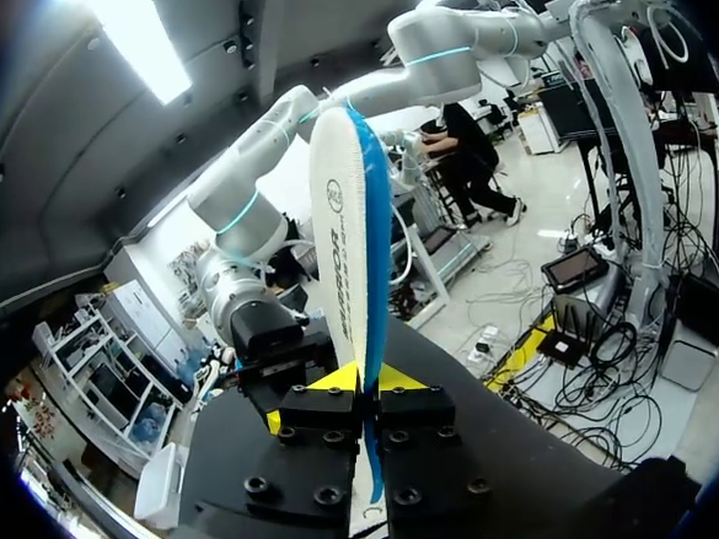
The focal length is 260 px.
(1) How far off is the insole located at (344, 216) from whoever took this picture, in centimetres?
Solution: 9.2 centimetres
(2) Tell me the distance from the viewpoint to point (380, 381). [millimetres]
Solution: 101 millimetres
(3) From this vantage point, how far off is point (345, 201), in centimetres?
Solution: 8.9 centimetres
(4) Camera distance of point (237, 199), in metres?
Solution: 0.348 metres
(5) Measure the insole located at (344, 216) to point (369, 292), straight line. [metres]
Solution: 0.029 metres
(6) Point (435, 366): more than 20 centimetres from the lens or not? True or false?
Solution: True
